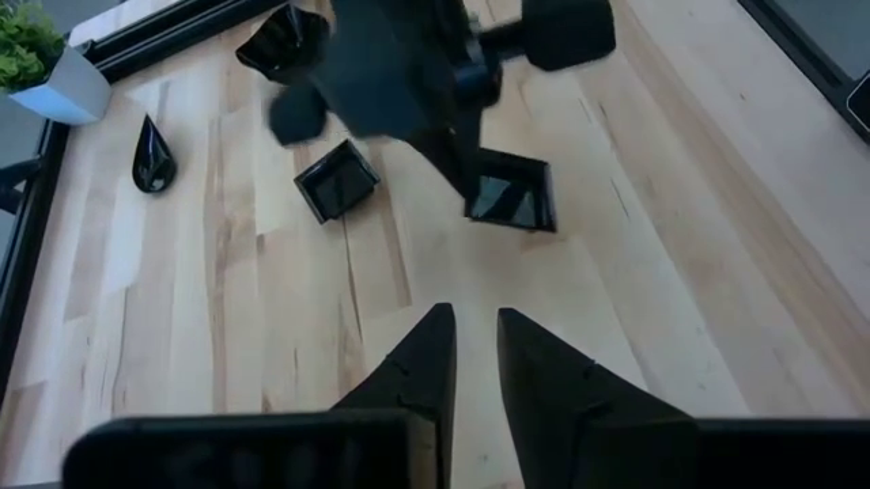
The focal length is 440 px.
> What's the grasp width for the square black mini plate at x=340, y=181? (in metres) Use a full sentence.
The breadth of the square black mini plate at x=340, y=181 is about 0.059 m.
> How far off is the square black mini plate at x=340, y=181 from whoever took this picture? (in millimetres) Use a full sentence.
In this image, the depth of the square black mini plate at x=340, y=181 is roughly 382 mm.
